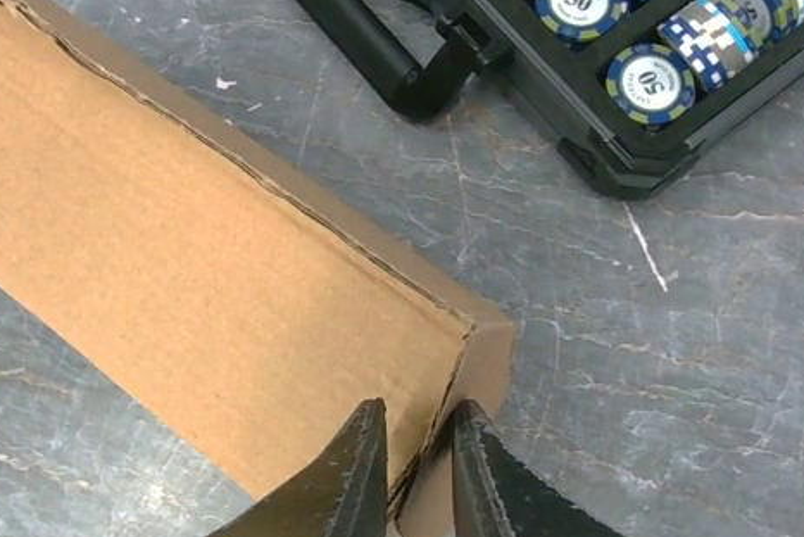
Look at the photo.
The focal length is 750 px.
### In which direction and by how much should the end effector translate sideways to align with the black case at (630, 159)? I need it in mm. No need to be exact. Tell me briefly.
Looks like 90 millimetres right.

### Along the viewing direction, how far away is the black case? I need it in mm. No need to be exact. Tell me briefly.
Depth: 322 millimetres.

### Does the poker chip at (651, 78) appear on the right-hand side relative to the gripper?
Yes

### The cardboard at (249, 306), relative to the gripper: left side or right side? Tell me briefly.
Left for the cardboard at (249, 306).

### Along the approach axis only, how far from the fingertips to the cardboard at (249, 306)? I need it in mm. No need to be exact. Tell me briefly.
Still 33 millimetres.

